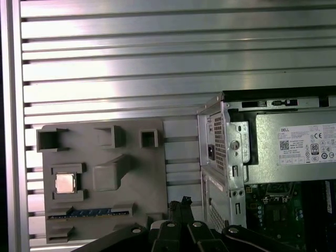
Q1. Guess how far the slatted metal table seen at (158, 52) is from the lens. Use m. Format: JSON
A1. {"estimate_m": 0.389}

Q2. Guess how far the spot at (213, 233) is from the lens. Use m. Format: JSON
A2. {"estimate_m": 0.105}

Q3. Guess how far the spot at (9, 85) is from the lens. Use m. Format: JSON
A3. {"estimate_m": 0.381}

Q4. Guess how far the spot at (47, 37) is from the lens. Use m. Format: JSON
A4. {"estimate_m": 0.387}

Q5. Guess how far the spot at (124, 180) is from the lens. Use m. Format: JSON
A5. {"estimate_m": 0.374}

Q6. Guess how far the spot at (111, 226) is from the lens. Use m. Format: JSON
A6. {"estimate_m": 0.370}

